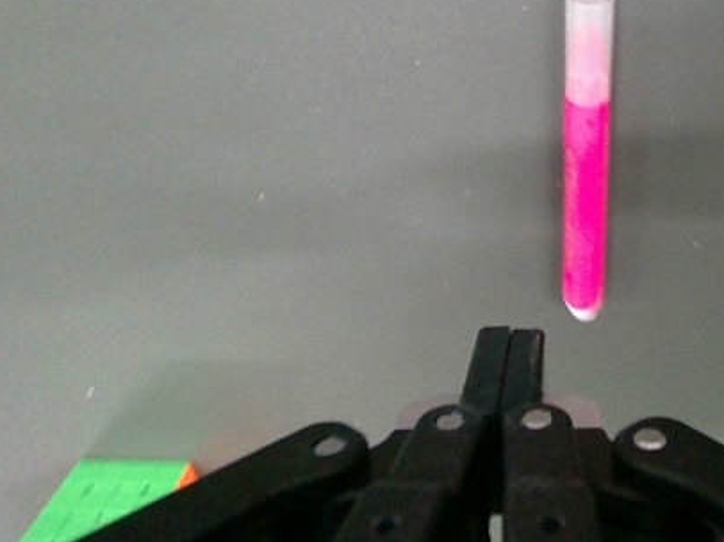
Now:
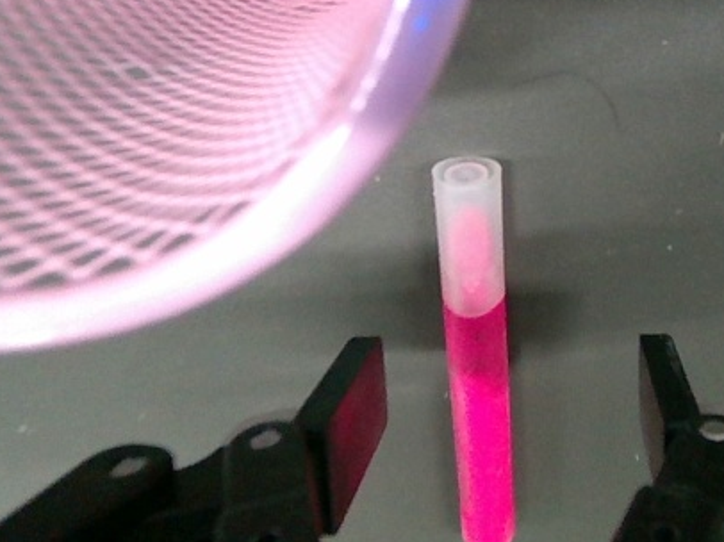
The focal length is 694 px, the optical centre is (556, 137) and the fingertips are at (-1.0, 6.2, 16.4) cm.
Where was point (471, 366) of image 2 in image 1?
[582, 146]
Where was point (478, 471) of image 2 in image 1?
[580, 234]
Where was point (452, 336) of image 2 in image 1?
[569, 122]
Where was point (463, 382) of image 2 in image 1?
[575, 159]
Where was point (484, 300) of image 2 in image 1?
[596, 93]
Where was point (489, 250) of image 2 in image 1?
[602, 57]
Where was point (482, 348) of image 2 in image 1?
[591, 133]
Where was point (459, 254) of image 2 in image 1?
[581, 56]
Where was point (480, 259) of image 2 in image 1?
[596, 62]
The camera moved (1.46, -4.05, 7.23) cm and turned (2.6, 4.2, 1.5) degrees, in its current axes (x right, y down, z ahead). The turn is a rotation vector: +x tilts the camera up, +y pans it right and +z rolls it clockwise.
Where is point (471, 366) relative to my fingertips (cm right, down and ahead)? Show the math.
In image 1: (582, 146)
Lens distortion: small
With the camera's turn undone = (582, 146) rotated by (-2.6, -4.2, -1.5) degrees = (532, 178)
Shift in y = 178 − 366 = -188 px
Pixels from centre = 178 − 137 = 41 px
Depth = (focal length × move down − pixels from centre × move ahead) ÷ shift = (694 × (-4.05) − 41 × 7.23) ÷ (-188) = (-2810.7 − 296.43) ÷ (-188) = -3107.13 ÷ (-188) = 16.5 cm
Right of the camera = (x − centre x) × depth ÷ focal length = (471 − 556) × 16.5 ÷ 694 = -2.0 cm
Down from the camera = (y − centre y) × depth ÷ focal length = (366 − 137) × 16.5 ÷ 694 = 5.4 cm
From the fingertips = (right, down, depth) − fingertips = (-2.0, 5.4, 16.5) − (-1.0, 6.2, 16.4) = (-1.0, -0.8, 0.1) cm
Is that point where the fingertips would close? yes
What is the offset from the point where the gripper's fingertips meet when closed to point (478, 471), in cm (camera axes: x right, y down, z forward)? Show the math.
In image 1: (580, 234)
Lens distortion: small
With the camera's turn undone = (580, 234) rotated by (-2.6, -4.2, -1.5) degrees = (532, 266)
Shift in y = 266 − 471 = -205 px
Pixels from centre = 266 − 137 = 129 px
Depth = (focal length × move down − pixels from centre × move ahead) ÷ shift = (694 × (-4.05) − 129 × 7.23) ÷ (-205) = (-2810.7 − 932.67) ÷ (-205) = -3743.37 ÷ (-205) = 18.3 cm
Right of the camera = (x − centre x) × depth ÷ focal length = (478 − 556) × 18.3 ÷ 694 = -2.1 cm
Down from the camera = (y − centre y) × depth ÷ focal length = (471 − 137) × 18.3 ÷ 694 = 8.8 cm
From the fingertips = (right, down, depth) − fingertips = (-2.1, 8.8, 18.3) − (-1.0, 6.2, 16.4) = (-1.1, 2.6, 1.9) cm
Is that point where the fingertips would close? no
